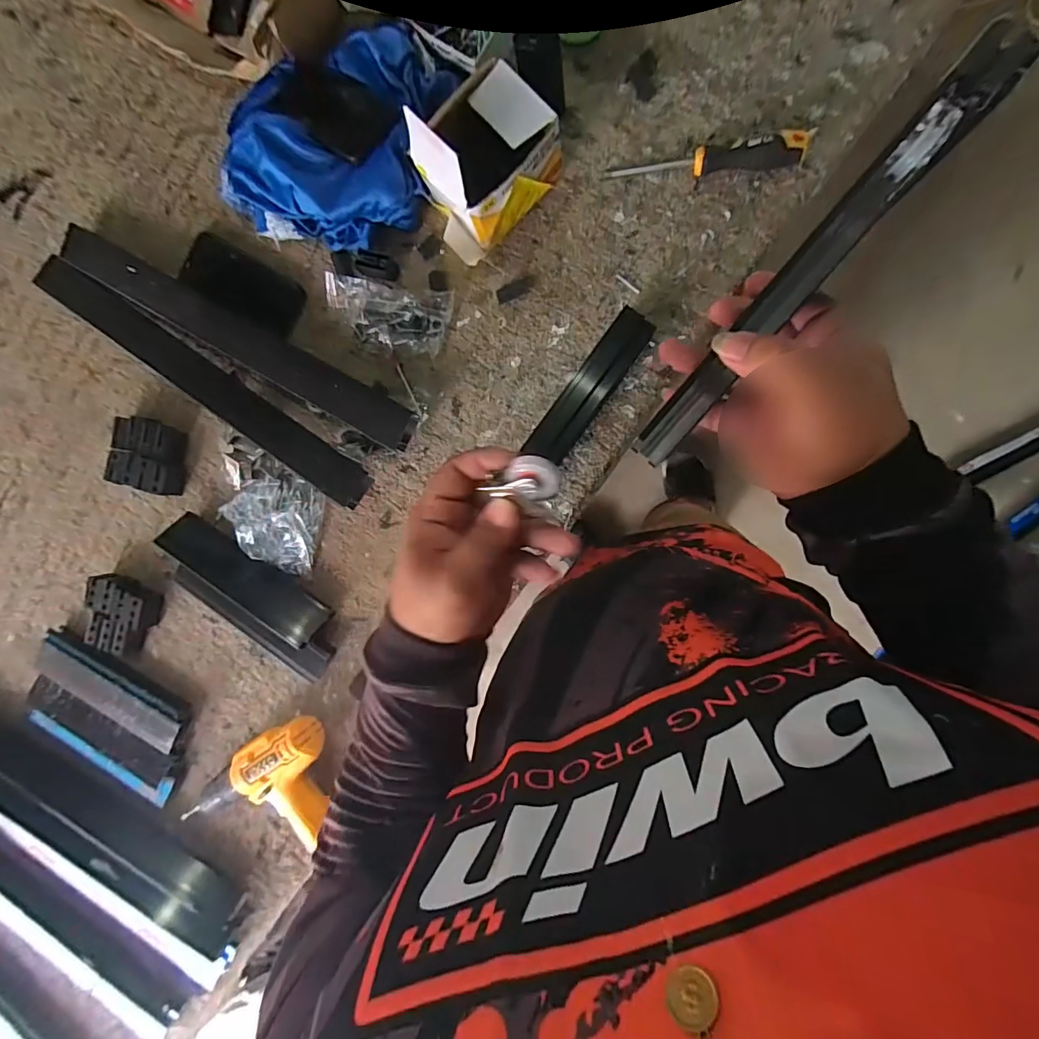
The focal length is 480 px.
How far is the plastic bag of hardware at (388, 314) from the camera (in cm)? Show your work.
Edge pixels: (325, 297), (451, 319)
Actual size across the view ≈ 15.0 cm
Size in pixels = √((451 − 325)² + (319 − 297)²) = 128 px
Depth = focal length × actual size / size in pixels = 480 × 15.0 / 128 = 56.2 cm
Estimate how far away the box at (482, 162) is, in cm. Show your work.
Edge pixels: (403, 107), (483, 255)
Actual size across the view ≈ 17.8 cm
Size in pixels = √((483 − 403)² + (255 − 107)²) = 168 px
Depth = focal length × actual size / size in pixels = 480 × 17.8 / 168 = 50.9 cm
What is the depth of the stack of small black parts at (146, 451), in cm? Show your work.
Edge pixels: (107, 456), (187, 471)
Actual size across the view ≈ 10.6 cm
Size in pixels = √((187 − 107)² + (471 − 456)²) = 81 px
Depth = focal length × actual size / size in pixels = 480 × 10.6 / 81 = 62.8 cm
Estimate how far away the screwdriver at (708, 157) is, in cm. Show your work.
Edge pixels: (604, 178), (814, 138)
Actual size across the view ≈ 22.3 cm
Size in pixels = √((814 − 604)² + (178 − 138)²) = 214 px
Depth = focal length × actual size / size in pixels = 480 × 22.3 / 214 = 50.0 cm
